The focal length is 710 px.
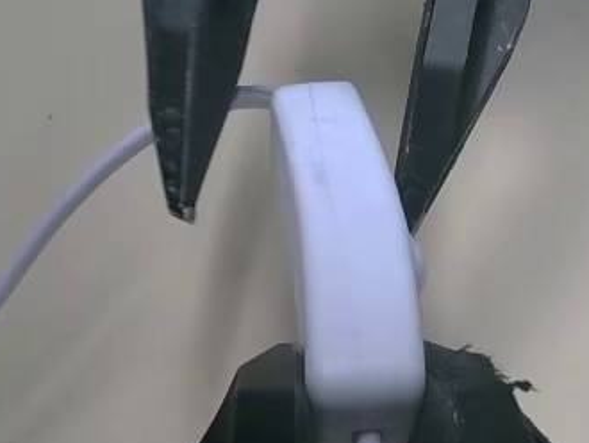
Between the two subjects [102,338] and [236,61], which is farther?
[102,338]

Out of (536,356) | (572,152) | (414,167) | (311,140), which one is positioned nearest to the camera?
(311,140)

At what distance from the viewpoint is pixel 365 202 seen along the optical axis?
0.298 feet

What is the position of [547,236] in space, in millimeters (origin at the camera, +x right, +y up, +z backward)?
(70, -4, -196)

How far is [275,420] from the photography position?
0.074m

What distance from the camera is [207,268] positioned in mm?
211

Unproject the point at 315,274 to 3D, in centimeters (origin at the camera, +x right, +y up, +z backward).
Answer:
(0.2, -0.6, -8.4)

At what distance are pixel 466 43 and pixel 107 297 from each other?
134 millimetres

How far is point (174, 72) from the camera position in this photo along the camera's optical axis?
113mm

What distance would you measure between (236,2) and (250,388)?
74 mm

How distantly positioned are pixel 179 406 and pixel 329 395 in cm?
11.3

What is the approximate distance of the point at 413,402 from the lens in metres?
0.078

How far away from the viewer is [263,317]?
0.196 meters

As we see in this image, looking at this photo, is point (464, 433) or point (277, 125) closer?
point (464, 433)

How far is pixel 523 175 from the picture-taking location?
213 mm

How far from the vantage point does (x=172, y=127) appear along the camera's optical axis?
0.378 ft

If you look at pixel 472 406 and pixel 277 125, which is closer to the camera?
pixel 472 406

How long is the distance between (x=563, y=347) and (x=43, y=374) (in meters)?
0.139

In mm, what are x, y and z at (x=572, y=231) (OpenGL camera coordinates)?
(77, -3, -196)

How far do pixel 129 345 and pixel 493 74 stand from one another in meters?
0.126

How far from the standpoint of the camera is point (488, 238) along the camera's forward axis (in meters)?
0.200

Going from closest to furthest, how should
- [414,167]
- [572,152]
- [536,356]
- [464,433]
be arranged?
[464,433] → [414,167] → [536,356] → [572,152]
